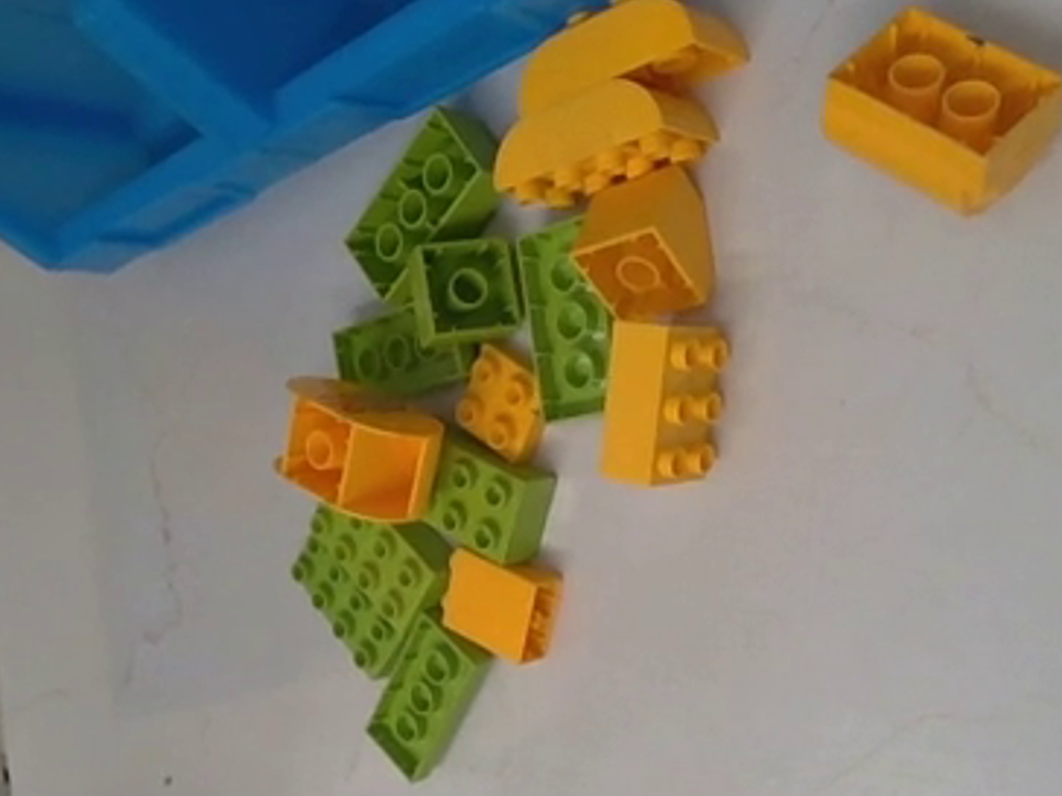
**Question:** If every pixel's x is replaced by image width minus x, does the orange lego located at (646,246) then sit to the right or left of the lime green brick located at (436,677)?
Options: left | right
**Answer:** left

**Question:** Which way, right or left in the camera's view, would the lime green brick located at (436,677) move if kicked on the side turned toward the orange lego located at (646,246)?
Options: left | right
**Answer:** left

